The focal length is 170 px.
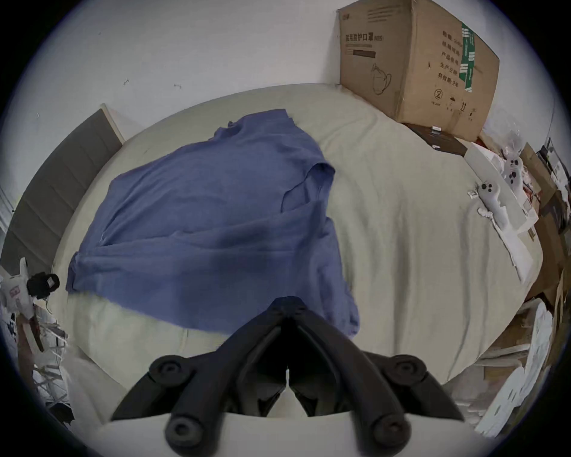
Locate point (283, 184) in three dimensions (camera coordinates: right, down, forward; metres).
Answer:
(-0.003, -0.067, 0.254)

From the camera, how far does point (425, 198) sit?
21.9cm

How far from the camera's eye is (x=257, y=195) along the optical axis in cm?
24.7

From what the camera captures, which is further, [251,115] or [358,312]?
[251,115]

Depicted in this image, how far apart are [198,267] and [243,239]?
6.4 centimetres

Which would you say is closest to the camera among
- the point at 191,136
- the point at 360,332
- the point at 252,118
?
the point at 360,332

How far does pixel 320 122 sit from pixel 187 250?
1.345ft

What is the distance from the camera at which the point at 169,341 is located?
140 millimetres

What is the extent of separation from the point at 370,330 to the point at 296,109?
56.3cm

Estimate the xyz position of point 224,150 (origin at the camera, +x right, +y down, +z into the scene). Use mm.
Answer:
(-134, -172, 338)

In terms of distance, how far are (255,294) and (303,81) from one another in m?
1.063

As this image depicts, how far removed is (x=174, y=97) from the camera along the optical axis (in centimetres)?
67.4

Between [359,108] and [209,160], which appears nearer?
[209,160]

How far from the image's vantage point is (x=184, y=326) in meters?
0.152

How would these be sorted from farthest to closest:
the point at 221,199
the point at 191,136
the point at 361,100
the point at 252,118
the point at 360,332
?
the point at 361,100, the point at 191,136, the point at 252,118, the point at 221,199, the point at 360,332

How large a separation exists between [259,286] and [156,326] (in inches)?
5.86

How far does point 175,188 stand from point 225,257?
0.211 meters

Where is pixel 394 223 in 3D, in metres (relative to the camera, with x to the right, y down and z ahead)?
(0.145, -0.006, 0.200)

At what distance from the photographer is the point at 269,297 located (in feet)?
0.531

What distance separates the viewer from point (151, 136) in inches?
22.76

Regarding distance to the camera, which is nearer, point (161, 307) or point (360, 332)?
point (360, 332)

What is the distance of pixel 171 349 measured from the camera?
0.441 ft

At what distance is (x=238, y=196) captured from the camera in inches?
9.84
